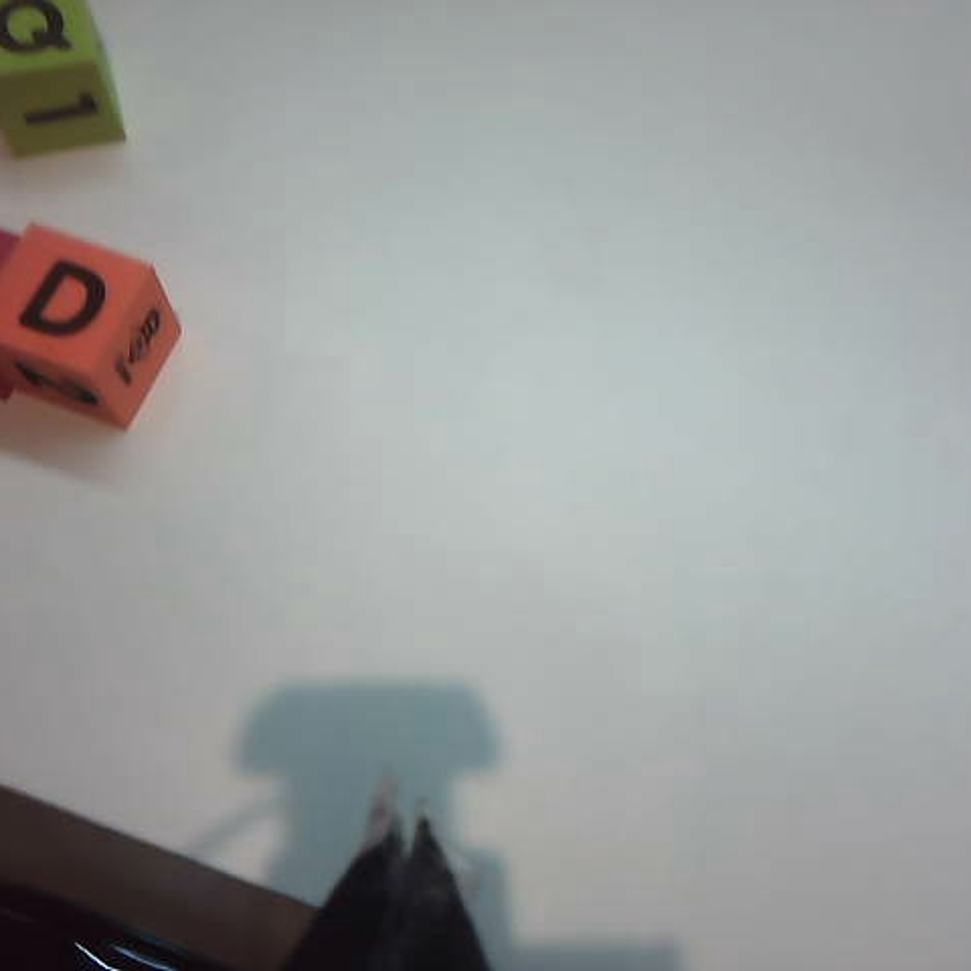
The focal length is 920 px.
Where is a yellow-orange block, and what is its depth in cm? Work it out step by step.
Location: (77, 322)
Edge pixels: (40, 394), (112, 251)
Apparent size = √((112 - 40)² + (394 - 251)²) = 160 px
Actual size ≈ 6.4 cm
Distance = focal length × actual size / apparent size = 920 × 6.4 / 160 = 36.8 cm
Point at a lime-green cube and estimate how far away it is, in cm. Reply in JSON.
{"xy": [37, 51], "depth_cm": 38.2}
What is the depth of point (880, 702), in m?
0.368
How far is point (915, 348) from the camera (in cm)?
43.0
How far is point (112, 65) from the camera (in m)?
0.444
